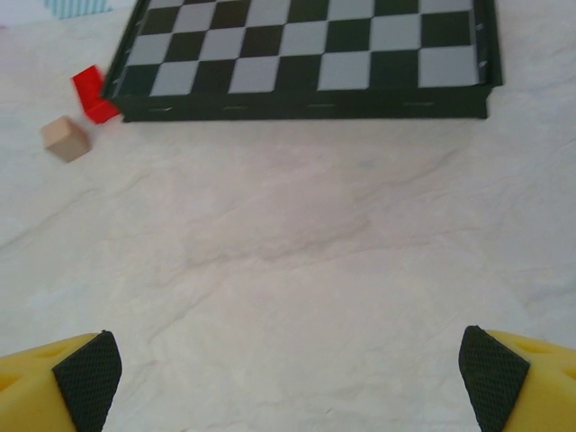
- real distance the spot at pixel [365, 355] to the spot at pixel [75, 308]: 25 cm.
- z offset the spot at pixel [150, 218] from the spot at pixel [365, 355]: 8 cm.
- the spot at pixel [364, 34] depth: 30 cm.
